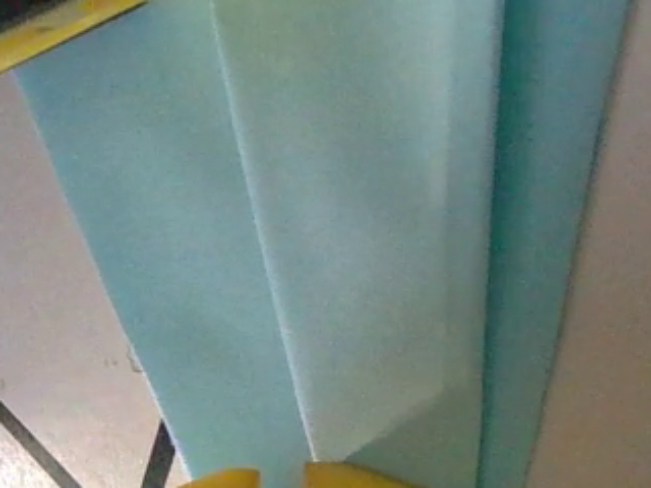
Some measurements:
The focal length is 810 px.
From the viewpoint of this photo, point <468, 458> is 8.3 cm away.
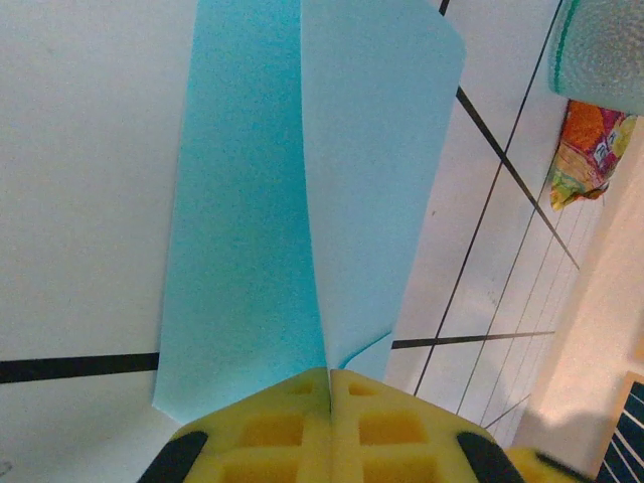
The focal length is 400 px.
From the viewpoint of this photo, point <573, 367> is 63.4 cm away.
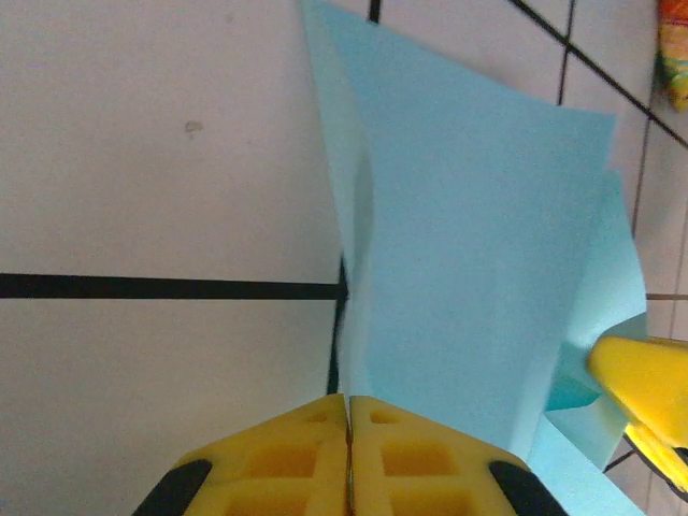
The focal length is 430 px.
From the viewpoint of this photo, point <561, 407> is 16.2 cm away.
